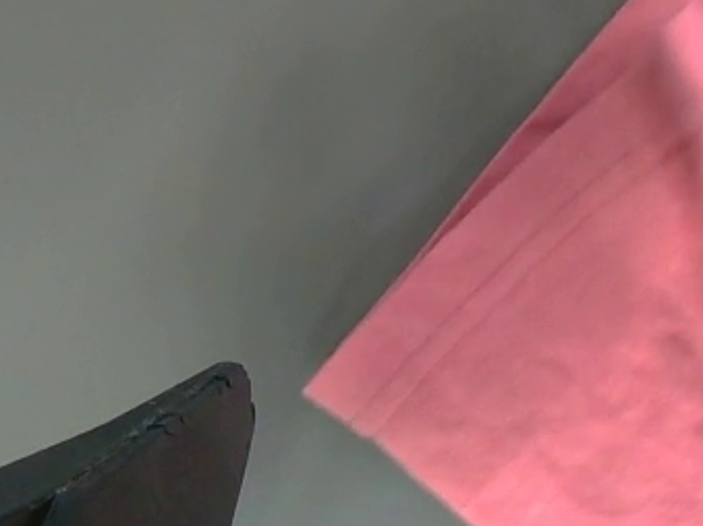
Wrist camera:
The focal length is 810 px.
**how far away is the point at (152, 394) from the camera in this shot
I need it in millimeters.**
199

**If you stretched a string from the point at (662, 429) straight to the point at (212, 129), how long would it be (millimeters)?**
127

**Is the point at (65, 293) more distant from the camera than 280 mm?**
no

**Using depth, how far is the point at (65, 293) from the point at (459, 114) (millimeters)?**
101

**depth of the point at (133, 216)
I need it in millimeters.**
198

